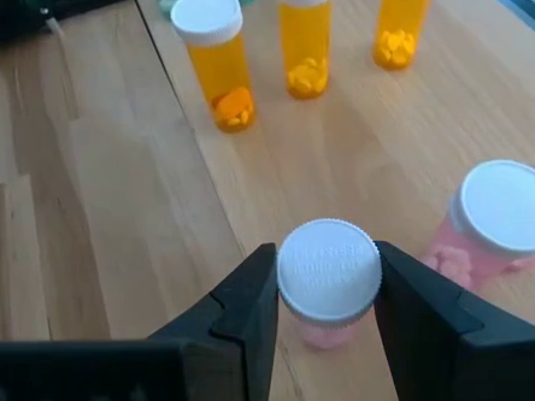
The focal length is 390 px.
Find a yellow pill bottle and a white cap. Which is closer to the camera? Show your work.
Yellow pill bottle: pixel (206, 16), depth ≈ 14.4 cm
White cap: pixel (329, 265), depth ≈ 9.4 cm
Depths: 9.4 < 14.4
Closer to the camera: white cap
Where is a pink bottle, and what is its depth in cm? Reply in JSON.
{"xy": [504, 222], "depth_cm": 9.9}
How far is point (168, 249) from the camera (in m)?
0.323
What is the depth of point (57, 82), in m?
0.425
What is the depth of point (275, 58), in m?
0.217
